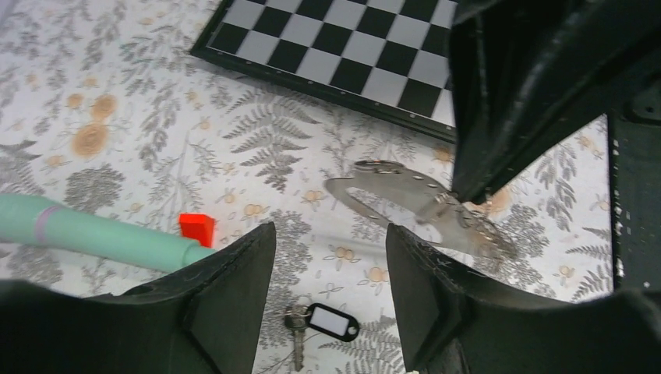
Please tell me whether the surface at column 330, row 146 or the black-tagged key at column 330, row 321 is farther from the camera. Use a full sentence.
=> Of the surface at column 330, row 146 and the black-tagged key at column 330, row 321, the more distant from the viewpoint is the surface at column 330, row 146.
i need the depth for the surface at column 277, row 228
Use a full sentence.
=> From the look of it, the surface at column 277, row 228 is 31.5 cm from the camera.
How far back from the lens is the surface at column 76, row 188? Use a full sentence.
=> The distance between the lens and the surface at column 76, row 188 is 34.3 cm.
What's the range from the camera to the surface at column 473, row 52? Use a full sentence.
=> The estimated depth of the surface at column 473, row 52 from the camera is 14.0 cm.
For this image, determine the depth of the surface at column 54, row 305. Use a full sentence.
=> Measured from the camera, the surface at column 54, row 305 is 3.9 cm away.
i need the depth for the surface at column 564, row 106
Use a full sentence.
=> The camera's distance to the surface at column 564, row 106 comes out to 11.0 cm.
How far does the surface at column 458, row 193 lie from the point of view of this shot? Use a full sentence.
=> From the viewpoint of this photo, the surface at column 458, row 193 is 15.6 cm away.
